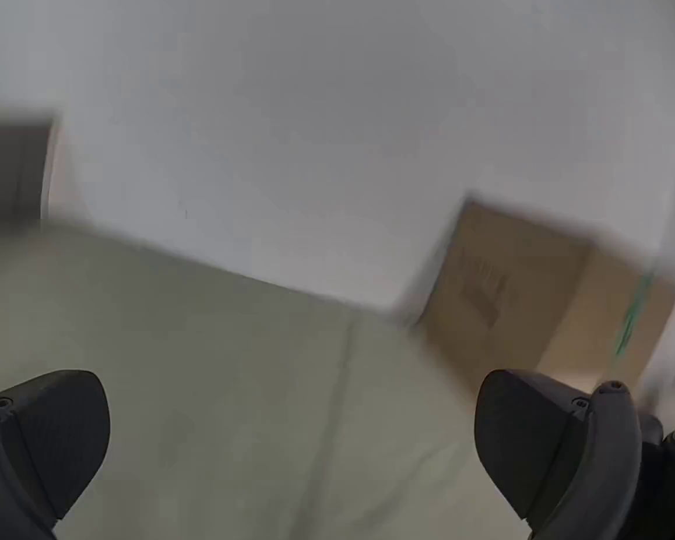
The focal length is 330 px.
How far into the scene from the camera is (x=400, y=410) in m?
0.650

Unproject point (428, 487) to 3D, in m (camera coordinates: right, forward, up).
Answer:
(0.158, 0.465, -0.357)

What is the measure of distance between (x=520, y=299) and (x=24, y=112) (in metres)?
1.746

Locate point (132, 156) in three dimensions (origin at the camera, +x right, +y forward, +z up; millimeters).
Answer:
(-680, 908, 363)

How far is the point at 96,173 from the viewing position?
0.905 metres

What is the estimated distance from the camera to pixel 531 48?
0.920 m

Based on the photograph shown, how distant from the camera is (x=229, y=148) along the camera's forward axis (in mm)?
947

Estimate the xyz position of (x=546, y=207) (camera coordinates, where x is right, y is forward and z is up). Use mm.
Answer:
(845, 1158, 214)

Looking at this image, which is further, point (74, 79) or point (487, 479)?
point (74, 79)

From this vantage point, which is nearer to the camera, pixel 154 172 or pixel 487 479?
pixel 487 479

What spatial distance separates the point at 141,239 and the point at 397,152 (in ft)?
3.030

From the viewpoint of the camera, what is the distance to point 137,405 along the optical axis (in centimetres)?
46.8

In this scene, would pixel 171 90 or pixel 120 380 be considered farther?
pixel 171 90

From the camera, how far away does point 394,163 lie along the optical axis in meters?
1.027

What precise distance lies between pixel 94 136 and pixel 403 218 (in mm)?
1115

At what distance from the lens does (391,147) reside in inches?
39.62

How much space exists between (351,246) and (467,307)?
0.425 meters

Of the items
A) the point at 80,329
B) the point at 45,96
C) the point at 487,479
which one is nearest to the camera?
the point at 487,479

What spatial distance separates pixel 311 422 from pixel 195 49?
107.2cm

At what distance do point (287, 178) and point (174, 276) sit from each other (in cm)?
47.2

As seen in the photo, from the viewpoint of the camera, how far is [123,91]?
82.2 cm

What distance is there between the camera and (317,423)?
567 millimetres

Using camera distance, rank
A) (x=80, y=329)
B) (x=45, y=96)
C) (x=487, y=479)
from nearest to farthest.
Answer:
(x=487, y=479) → (x=80, y=329) → (x=45, y=96)
